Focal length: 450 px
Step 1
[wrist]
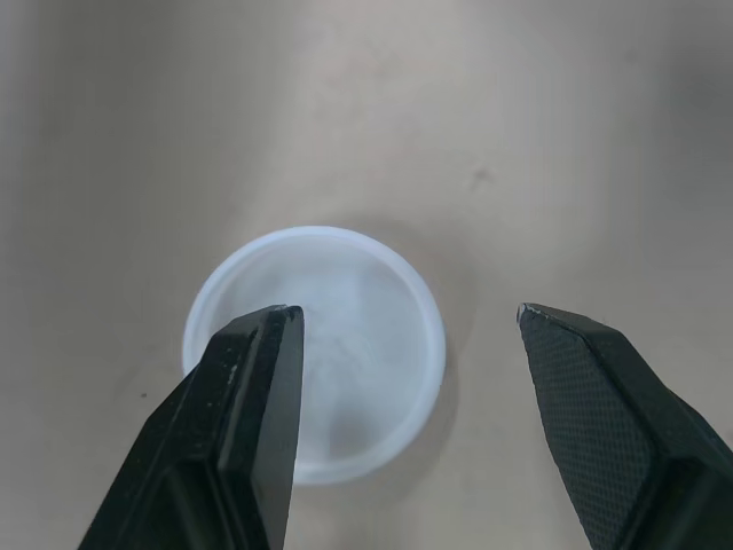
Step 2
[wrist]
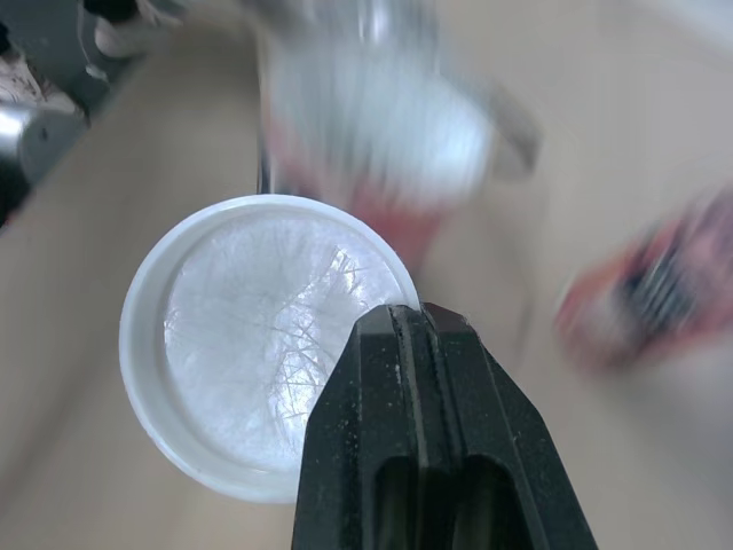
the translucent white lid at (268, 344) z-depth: 10.9 centimetres.
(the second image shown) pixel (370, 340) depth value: 7.4 centimetres.
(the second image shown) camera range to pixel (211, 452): 10.1 centimetres.
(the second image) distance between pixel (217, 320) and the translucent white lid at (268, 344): 1.4 centimetres.
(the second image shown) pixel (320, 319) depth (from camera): 10.8 centimetres.
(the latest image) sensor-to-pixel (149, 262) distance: 10.1 centimetres.
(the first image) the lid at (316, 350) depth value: 12.0 centimetres.
